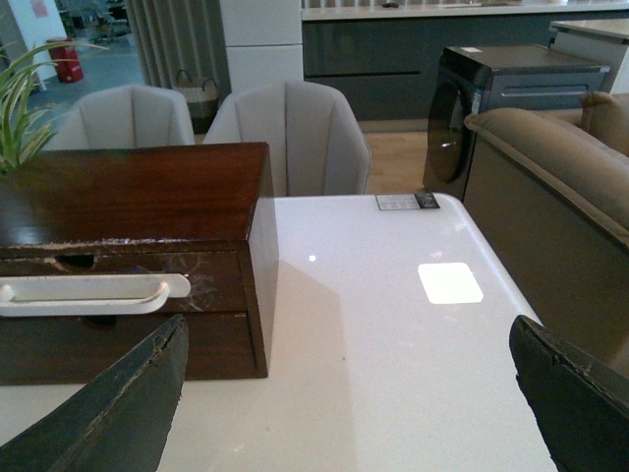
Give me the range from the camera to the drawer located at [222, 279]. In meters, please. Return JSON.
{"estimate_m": 0.39}
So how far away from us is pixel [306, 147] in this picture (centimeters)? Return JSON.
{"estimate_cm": 115}
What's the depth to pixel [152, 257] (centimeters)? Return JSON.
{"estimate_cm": 38}
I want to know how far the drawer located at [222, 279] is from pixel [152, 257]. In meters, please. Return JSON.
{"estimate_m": 0.07}
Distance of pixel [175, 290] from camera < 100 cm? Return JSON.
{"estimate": true}
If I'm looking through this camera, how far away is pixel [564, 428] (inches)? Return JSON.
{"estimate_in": 3}
